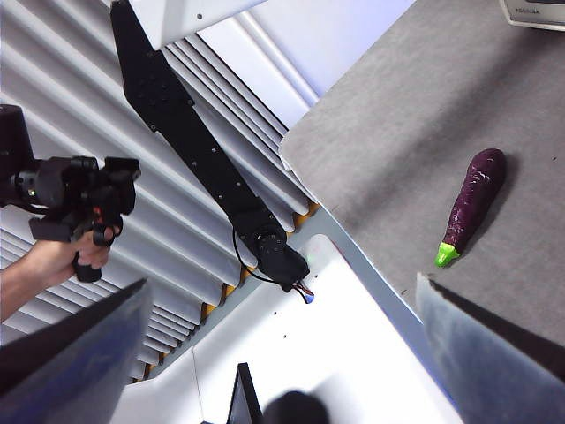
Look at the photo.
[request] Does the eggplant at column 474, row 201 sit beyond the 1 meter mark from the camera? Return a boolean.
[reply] false
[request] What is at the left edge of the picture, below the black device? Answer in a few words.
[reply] A person's hand and forearm
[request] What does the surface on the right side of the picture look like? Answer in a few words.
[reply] A flat, plain grey surface
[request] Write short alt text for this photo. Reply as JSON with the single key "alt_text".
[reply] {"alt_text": "A tilted view past blurry gripper fingers of a purple eggplant on a grey surface, with a black mechanical arm and a hand holding a black device at left."}
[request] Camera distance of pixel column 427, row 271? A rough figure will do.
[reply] 0.51 meters
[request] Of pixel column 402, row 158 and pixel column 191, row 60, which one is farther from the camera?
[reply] pixel column 191, row 60
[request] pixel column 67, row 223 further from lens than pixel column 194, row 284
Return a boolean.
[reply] false
